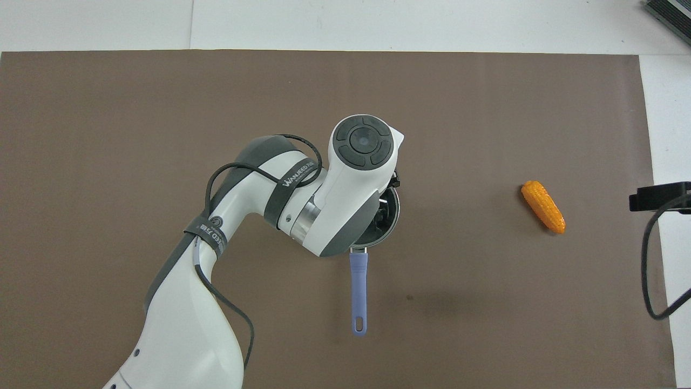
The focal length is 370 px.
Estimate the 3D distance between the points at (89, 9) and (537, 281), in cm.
129.3
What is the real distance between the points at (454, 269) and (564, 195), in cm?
32.4
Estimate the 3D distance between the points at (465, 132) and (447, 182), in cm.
13.1
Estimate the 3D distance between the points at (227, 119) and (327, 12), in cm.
37.7
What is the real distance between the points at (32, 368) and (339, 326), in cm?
68.2
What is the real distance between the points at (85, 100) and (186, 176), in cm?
32.0
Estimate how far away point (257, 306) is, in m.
0.846
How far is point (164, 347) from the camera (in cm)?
34.2
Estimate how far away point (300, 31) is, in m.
0.941
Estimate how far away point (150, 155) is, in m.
0.887
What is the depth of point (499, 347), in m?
0.836
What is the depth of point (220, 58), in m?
0.923
